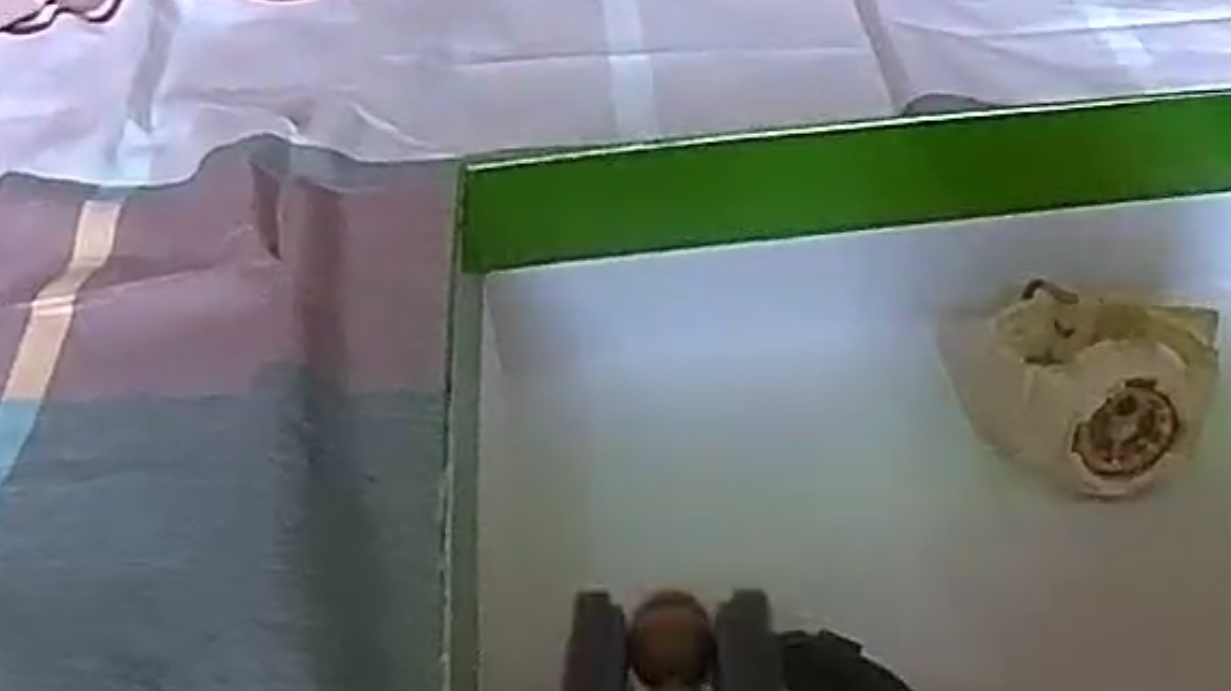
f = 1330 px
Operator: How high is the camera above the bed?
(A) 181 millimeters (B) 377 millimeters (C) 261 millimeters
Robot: (C)
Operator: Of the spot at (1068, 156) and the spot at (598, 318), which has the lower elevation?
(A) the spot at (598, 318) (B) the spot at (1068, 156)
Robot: (A)
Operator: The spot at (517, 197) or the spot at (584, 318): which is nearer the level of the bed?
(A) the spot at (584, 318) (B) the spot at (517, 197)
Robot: (A)
